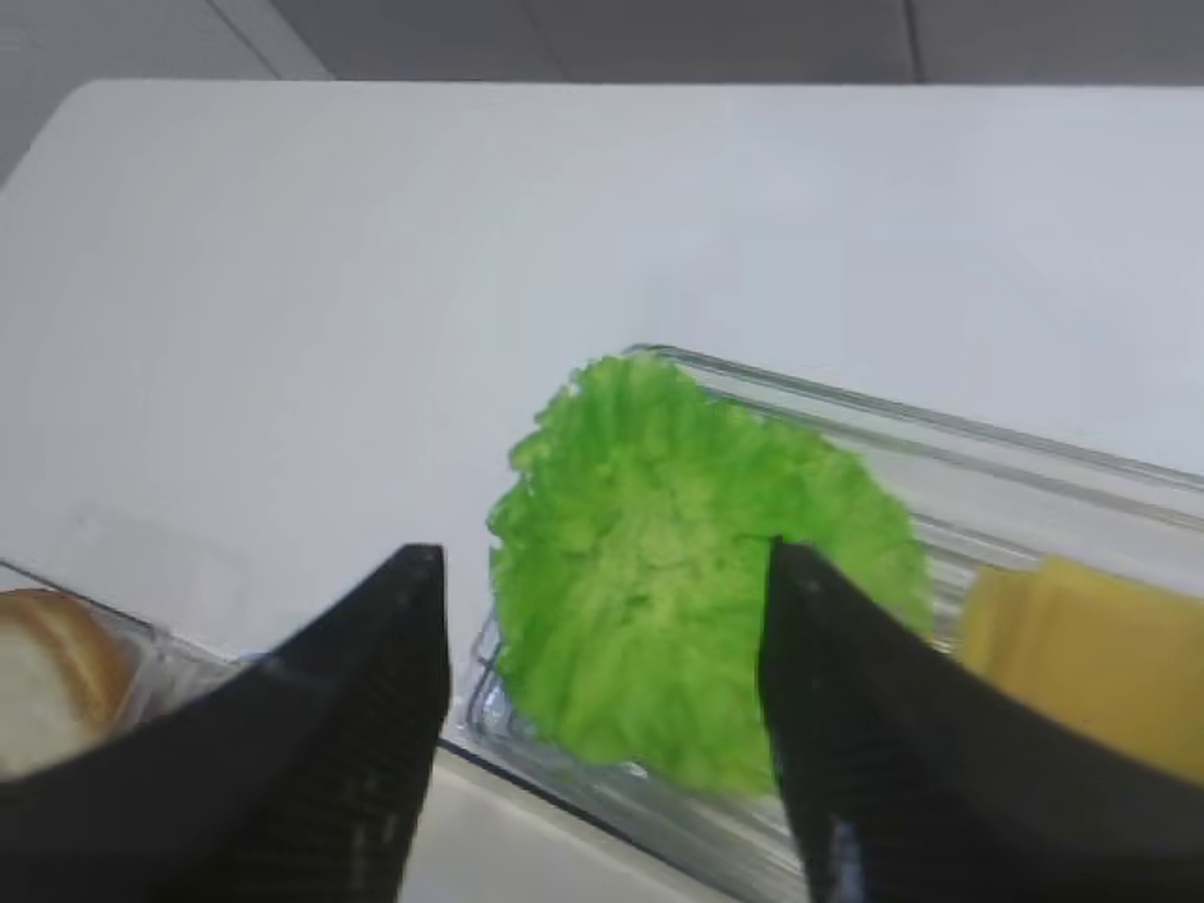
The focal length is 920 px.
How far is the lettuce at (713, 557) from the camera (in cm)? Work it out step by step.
Real size ~ 11.8 cm
Opposite edges: (616, 762), (779, 419)
Size in pixels = sqrt((779 - 616)**2 + (762 - 419)**2) = 380 px
Distance = focal length * real size / size in pixels = 920 * 11.8 / 380 = 28.6 cm
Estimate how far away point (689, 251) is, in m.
0.41
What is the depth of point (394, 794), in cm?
9.7
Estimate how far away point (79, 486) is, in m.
0.49
